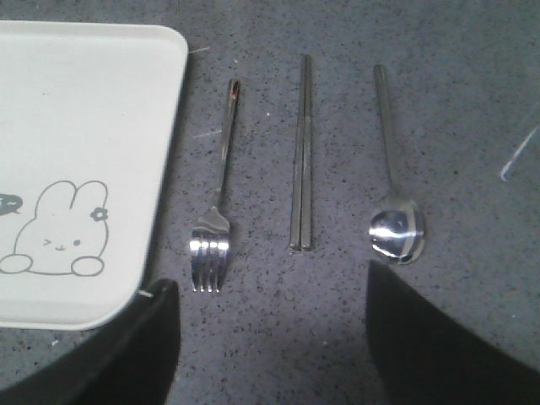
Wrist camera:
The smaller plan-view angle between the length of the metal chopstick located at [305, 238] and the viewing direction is 3°.
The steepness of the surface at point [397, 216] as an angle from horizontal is 1°.
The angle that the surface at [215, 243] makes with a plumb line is 88°.
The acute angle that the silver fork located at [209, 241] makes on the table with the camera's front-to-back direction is 2°.
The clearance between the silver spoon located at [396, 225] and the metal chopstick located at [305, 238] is 3.9cm.
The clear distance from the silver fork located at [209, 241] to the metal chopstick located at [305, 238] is 4.8cm.
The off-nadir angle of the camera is 30°.
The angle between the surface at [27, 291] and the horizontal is 1°.
